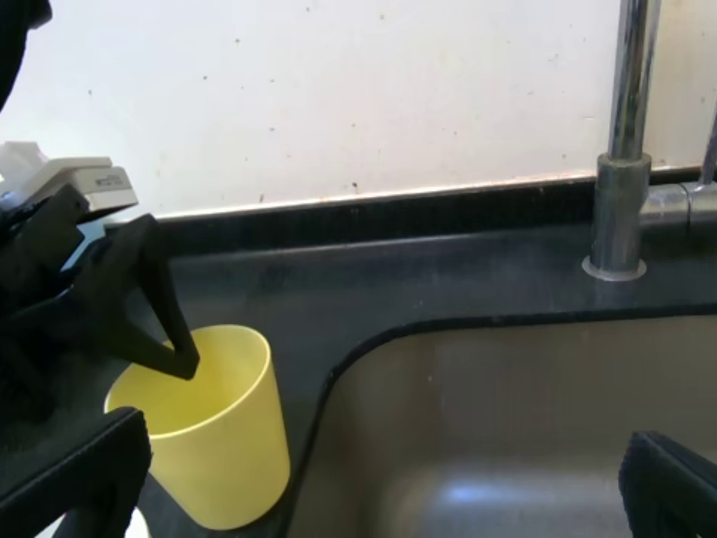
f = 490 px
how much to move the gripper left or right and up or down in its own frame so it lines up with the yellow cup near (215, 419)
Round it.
Left: 0.07 metres, then down: 0.08 metres.

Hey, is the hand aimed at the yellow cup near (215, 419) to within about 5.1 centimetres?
No.

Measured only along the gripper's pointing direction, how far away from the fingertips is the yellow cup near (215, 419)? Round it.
0.08 metres.

